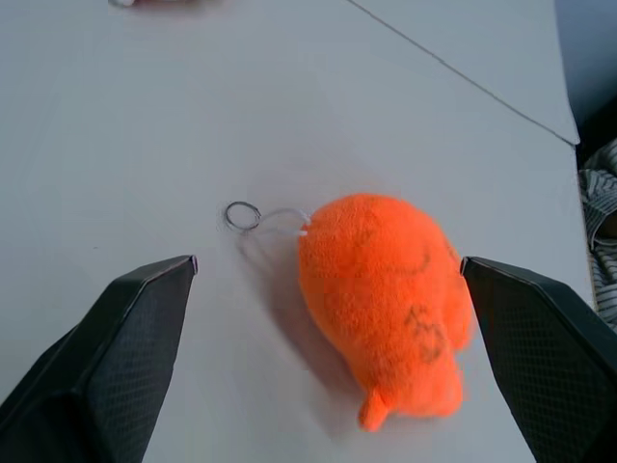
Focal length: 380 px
Question: how far is it pixel (481, 329) to pixel (111, 378)
I need it in cm. Round it. Tell me briefly.
Answer: Somewhere around 8 cm.

Question: Tell me the distance between the camera and the orange plush toy seen at (385, 299). I need it in cm. Round it. Tell me briefly.
Answer: 14 cm from the camera.

Question: Pixel (176, 282) and pixel (278, 416): which one is nearer to the camera? Tell me briefly.
Answer: pixel (176, 282)

